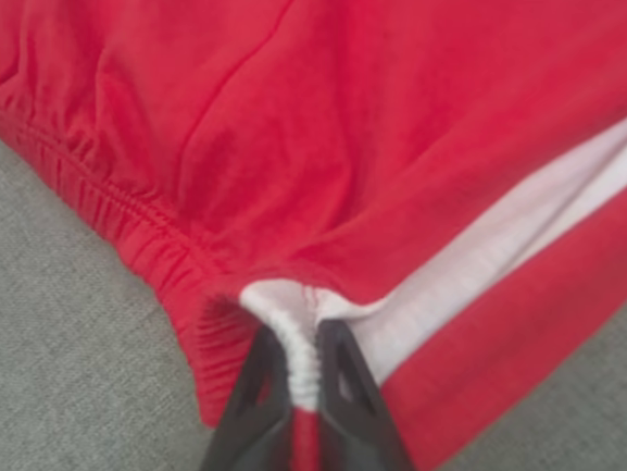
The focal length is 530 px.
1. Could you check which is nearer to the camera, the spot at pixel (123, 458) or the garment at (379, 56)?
The spot at pixel (123, 458).
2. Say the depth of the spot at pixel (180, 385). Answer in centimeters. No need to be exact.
13 cm.
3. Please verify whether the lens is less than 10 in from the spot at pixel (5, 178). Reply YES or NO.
YES.
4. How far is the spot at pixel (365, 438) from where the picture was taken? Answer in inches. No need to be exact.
3 in.
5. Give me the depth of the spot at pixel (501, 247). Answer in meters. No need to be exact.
0.12 m.
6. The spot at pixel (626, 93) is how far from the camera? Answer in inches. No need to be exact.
5 in.
